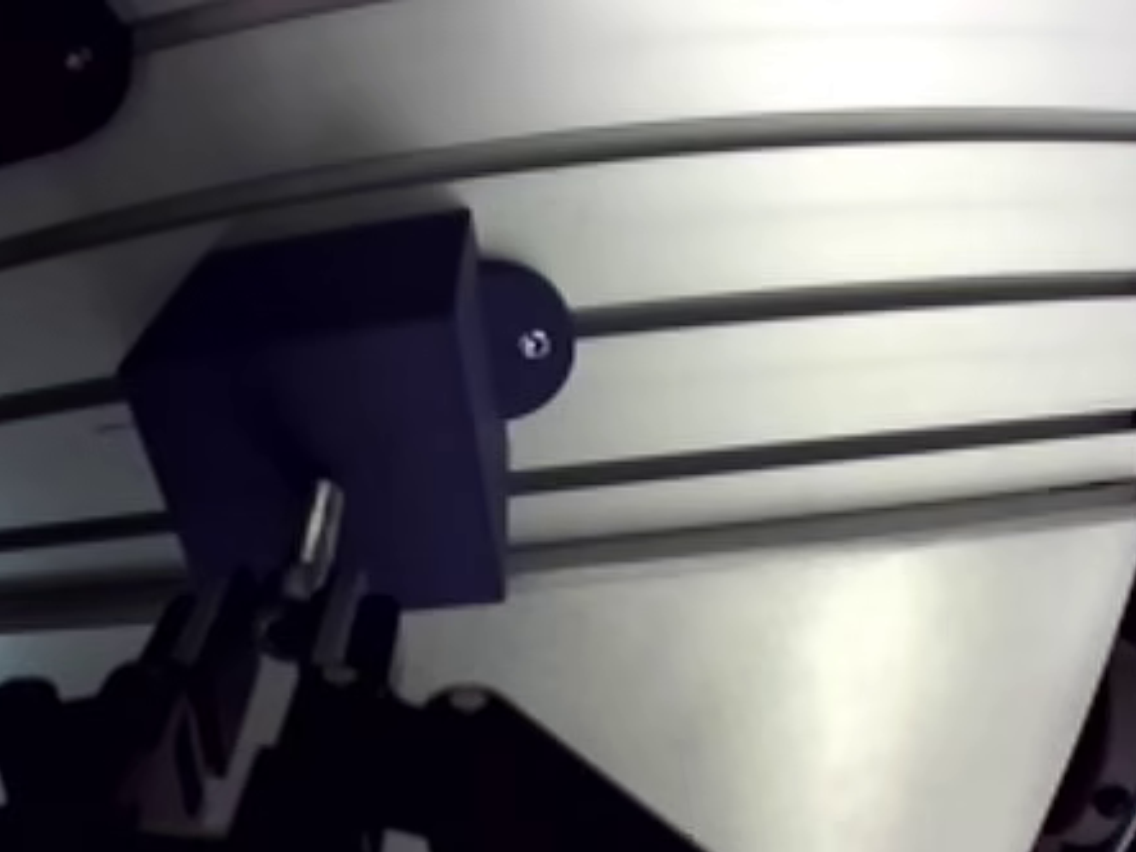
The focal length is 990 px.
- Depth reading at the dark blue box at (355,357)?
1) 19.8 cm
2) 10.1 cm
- 1
